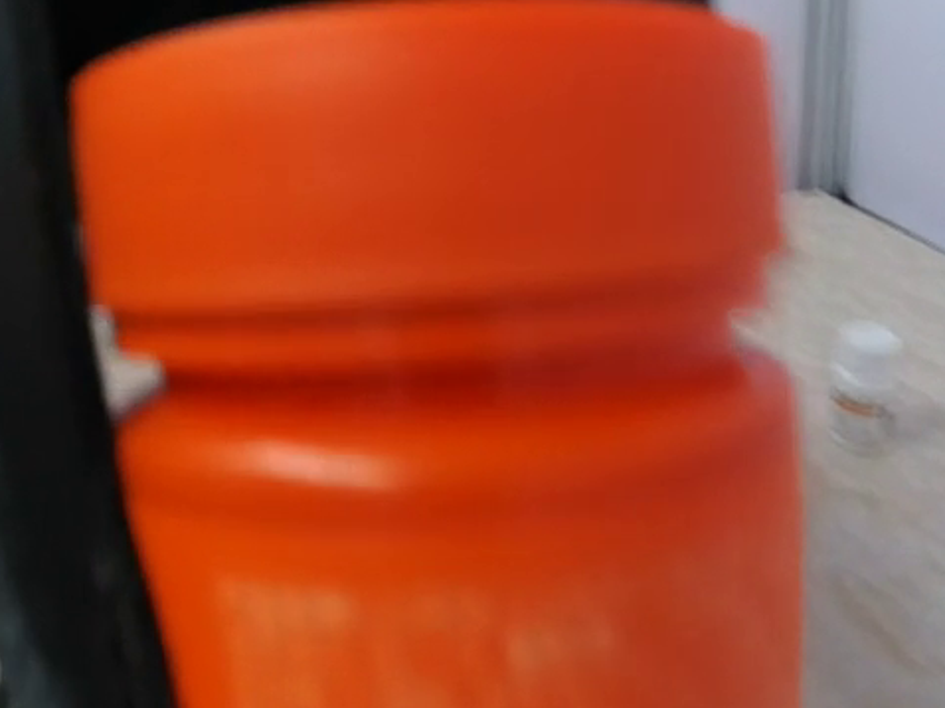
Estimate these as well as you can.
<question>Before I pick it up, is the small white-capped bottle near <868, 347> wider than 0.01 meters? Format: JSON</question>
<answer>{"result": true}</answer>
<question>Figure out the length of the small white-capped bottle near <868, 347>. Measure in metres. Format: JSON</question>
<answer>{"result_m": 0.064}</answer>
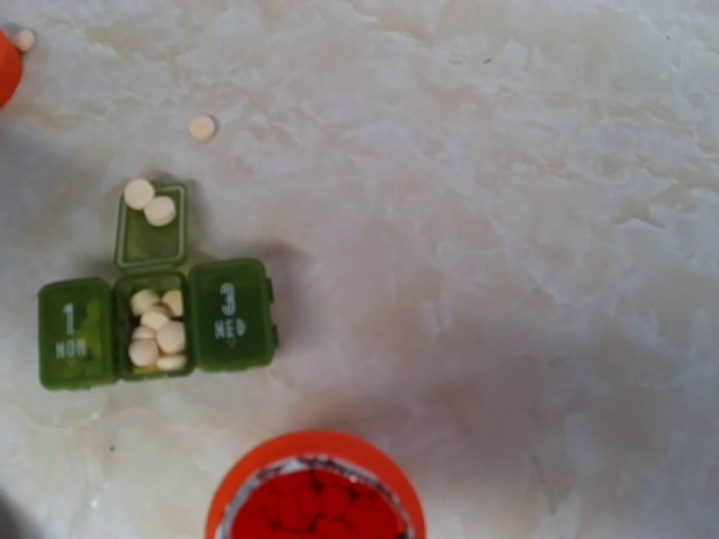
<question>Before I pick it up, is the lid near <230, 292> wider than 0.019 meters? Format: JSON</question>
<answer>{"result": true}</answer>
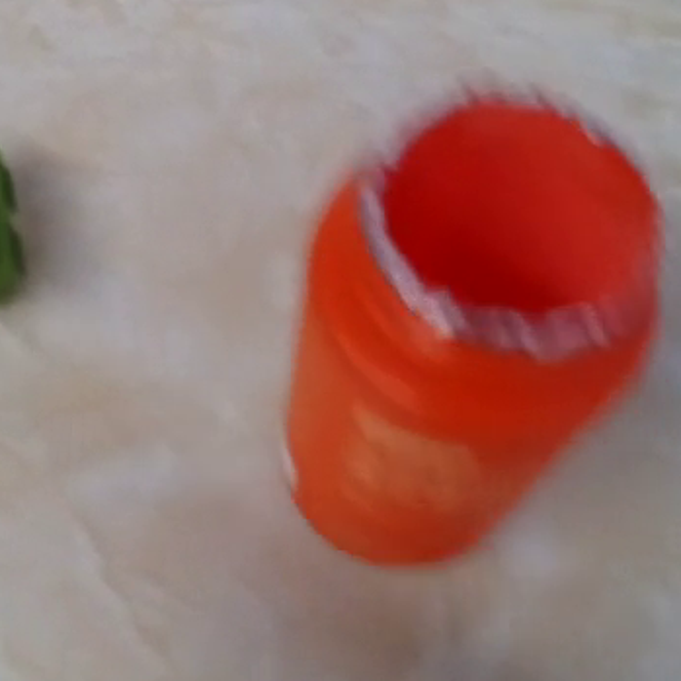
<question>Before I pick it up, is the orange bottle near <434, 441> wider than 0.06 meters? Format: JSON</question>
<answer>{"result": false}</answer>
